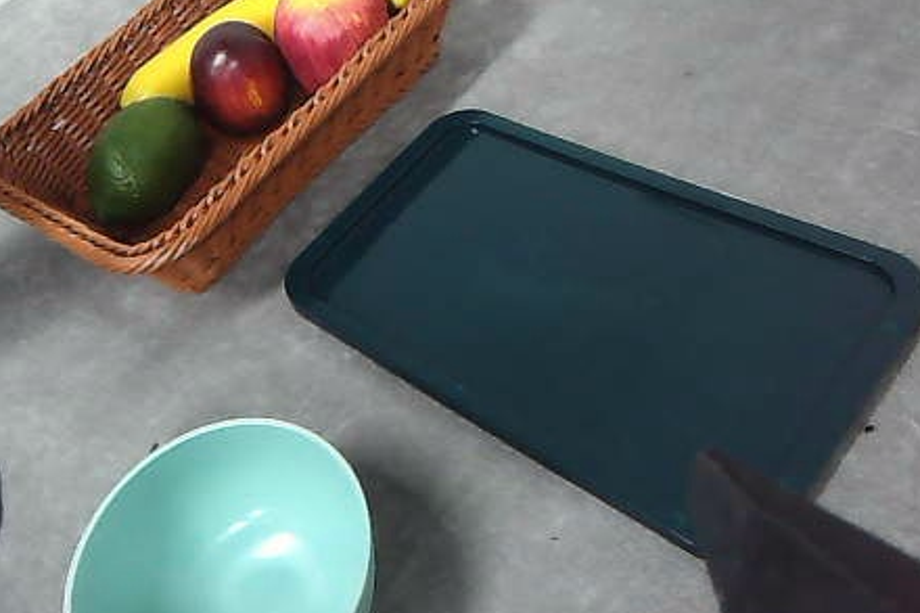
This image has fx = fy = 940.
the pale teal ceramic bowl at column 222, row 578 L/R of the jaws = Left
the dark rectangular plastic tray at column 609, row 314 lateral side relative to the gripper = Right
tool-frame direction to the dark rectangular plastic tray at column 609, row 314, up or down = Down
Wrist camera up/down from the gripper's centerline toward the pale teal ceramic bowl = Down
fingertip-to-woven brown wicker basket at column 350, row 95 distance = 41 cm
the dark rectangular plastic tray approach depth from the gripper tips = 29 cm
